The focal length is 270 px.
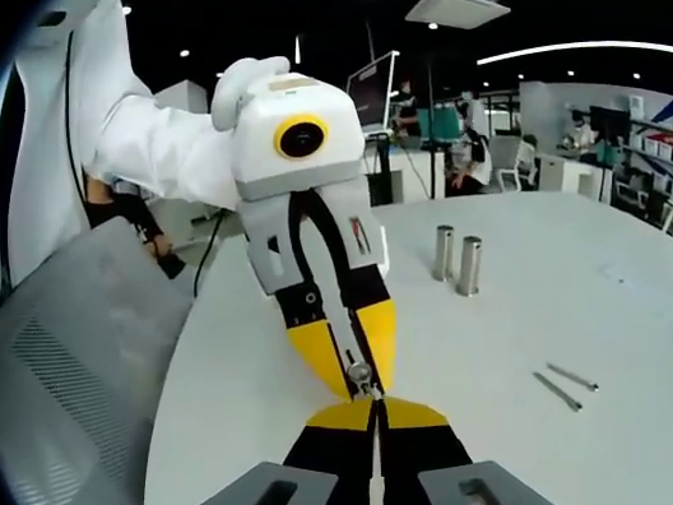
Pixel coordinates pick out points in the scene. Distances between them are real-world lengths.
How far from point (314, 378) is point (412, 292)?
0.149 meters

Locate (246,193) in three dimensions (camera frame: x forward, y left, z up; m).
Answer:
(0.150, 0.053, 0.035)

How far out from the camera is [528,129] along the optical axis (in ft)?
12.911

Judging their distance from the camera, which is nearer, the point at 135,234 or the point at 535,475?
the point at 535,475

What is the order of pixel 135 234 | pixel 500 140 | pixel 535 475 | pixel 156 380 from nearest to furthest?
1. pixel 535 475
2. pixel 156 380
3. pixel 135 234
4. pixel 500 140

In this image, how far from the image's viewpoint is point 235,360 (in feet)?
0.746

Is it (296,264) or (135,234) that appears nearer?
(296,264)

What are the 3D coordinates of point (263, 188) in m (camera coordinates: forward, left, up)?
(0.150, 0.042, 0.037)

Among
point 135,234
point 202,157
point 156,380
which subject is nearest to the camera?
point 202,157

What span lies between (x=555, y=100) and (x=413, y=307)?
5.900 metres

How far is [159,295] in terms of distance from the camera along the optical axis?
0.973 ft

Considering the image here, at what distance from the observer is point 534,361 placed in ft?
0.544

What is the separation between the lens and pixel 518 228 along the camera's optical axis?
16.86 inches

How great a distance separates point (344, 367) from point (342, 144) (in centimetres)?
11.5

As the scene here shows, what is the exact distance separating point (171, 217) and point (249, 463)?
3.649 metres

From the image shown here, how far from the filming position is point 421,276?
321 millimetres

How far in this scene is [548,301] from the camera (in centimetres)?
22.9

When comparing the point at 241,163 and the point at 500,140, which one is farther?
the point at 500,140

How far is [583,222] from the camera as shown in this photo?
43.6 centimetres

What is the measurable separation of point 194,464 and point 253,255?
0.155 m

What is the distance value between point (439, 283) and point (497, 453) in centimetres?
21.0

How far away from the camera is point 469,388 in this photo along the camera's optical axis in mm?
162

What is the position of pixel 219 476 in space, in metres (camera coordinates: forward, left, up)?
(0.120, 0.083, -0.142)
